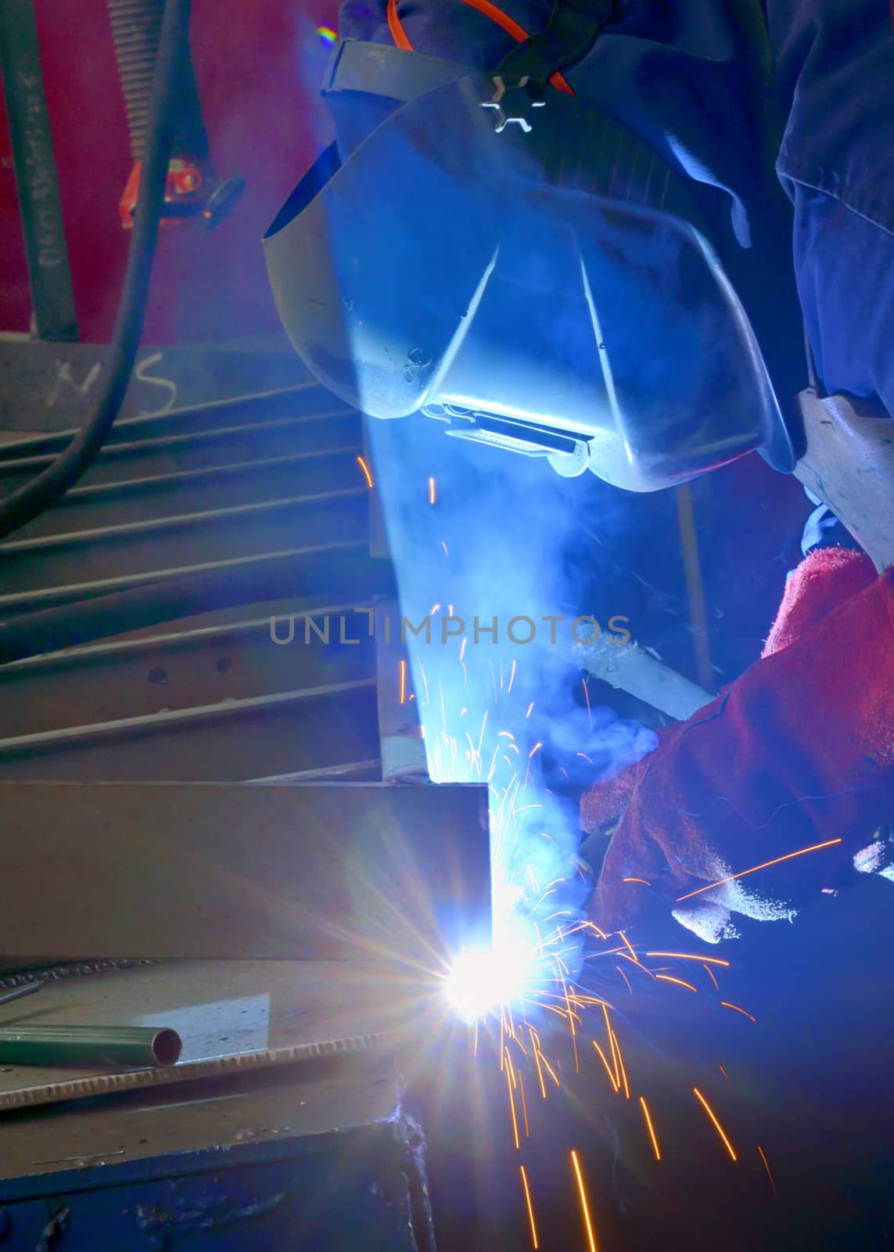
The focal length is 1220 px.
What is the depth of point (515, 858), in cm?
99.1
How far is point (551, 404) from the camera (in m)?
0.71
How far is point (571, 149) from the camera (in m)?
0.65
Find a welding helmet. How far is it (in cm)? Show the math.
Position in the image: (520, 278)
Edges: (321, 158), (794, 458)
Size in pixels = √((794 − 321)² + (458 − 158)²) = 560 px
Real size ≈ 31.0 cm
Distance from the camera = focal length × real size / size in pixels = 1220 × 31.0 / 560 = 67.5 cm
